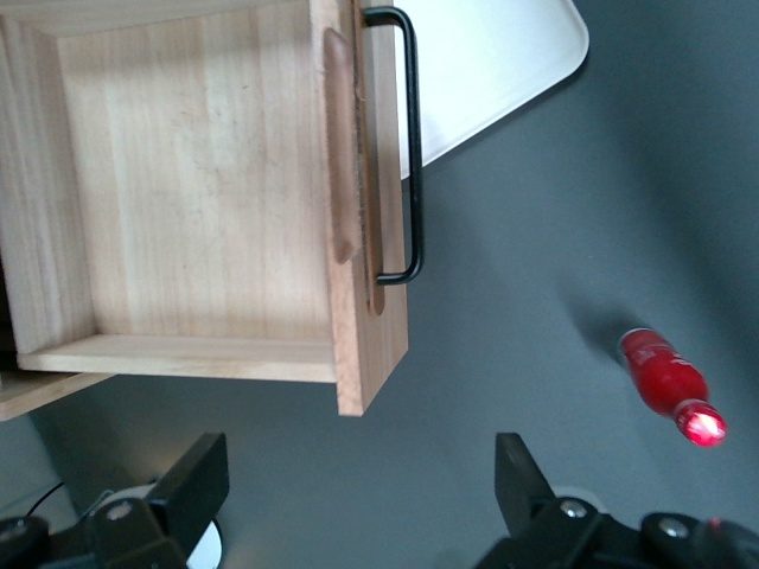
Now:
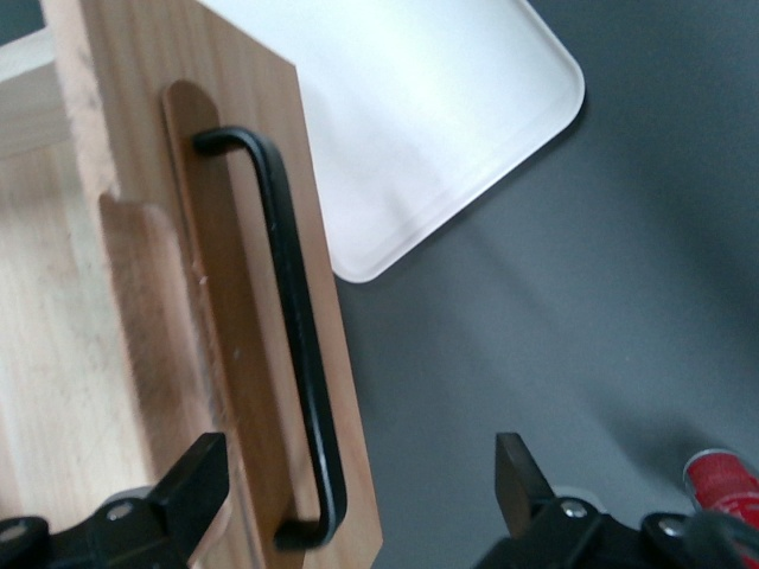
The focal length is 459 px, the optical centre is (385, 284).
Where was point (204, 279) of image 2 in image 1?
[361, 99]
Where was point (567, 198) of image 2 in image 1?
[563, 131]
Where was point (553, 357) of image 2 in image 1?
[535, 253]
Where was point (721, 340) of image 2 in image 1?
[657, 248]
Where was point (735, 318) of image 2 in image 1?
[669, 232]
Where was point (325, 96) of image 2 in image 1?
hidden
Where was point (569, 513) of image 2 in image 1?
on the gripper
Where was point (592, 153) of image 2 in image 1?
[586, 98]
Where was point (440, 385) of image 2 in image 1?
[444, 271]
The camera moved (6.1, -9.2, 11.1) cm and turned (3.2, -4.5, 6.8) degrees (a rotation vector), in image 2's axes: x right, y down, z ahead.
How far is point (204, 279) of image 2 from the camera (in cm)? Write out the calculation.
In image 1: (361, 99)
Lens distortion: small
With the camera's turn undone = (361, 99) rotated by (-3.2, 4.5, -6.8) degrees = (377, 130)
Shift in x = 377 - 204 = 173 px
Pixels from centre = 377 - 385 = -8 px
Depth = (focal length * move right - pixels from centre * move ahead) / shift = (459 * 6.1 - (-8) * 11.1) / 173 = (2799.9 - (-88.8)) / 173 = 2888.7 / 173 = 16.7 cm
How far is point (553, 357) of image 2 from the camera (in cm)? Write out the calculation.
In image 1: (535, 253)
Lens distortion: small
With the camera's turn undone = (535, 253) rotated by (-3.2, 4.5, -6.8) degrees = (572, 258)
Shift in y = 258 - 357 = -99 px
Pixels from centre = 258 - 284 = -26 px
Depth = (focal length * move down - pixels from centre * move ahead) / shift = (459 * (-9.2) - (-26) * 11.1) / (-99) = (-4222.8 - (-288.6)) / (-99) = -3934.2 / (-99) = 39.7 cm
